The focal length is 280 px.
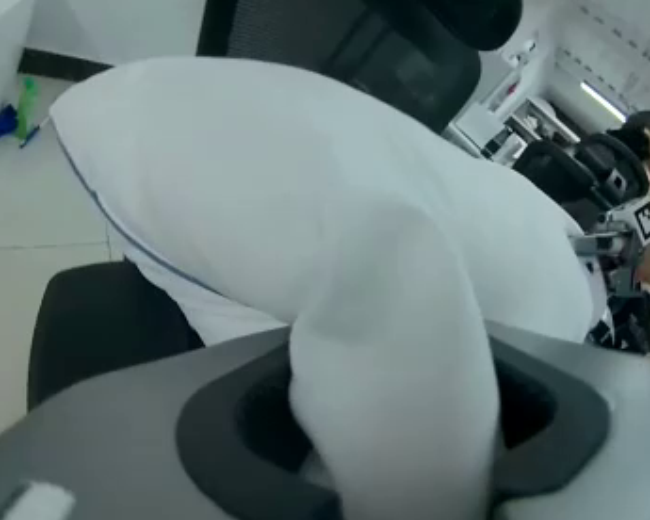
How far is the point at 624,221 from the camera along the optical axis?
0.923 ft

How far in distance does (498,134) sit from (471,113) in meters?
0.352

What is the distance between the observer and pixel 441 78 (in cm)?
43.2

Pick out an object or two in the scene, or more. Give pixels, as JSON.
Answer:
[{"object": "cushion", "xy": [291, 179]}]

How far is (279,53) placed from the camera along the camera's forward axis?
0.316 metres

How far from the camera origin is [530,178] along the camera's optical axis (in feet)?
2.236

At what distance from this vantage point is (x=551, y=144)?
1.956 feet

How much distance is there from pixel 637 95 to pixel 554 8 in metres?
2.053

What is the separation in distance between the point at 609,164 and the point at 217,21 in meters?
1.033

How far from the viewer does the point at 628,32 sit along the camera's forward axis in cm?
128.1

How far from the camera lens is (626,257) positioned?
28.7cm

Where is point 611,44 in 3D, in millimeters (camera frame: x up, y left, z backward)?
(2389, -3260, -1577)

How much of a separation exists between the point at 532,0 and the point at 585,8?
83.2 cm

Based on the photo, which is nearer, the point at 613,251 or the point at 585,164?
the point at 613,251

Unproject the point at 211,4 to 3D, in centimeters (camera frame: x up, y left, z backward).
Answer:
(26.3, 14.3, -23.4)

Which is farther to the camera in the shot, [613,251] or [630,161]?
[630,161]

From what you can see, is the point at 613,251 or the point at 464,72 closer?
the point at 613,251

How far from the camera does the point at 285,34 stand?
0.973 feet
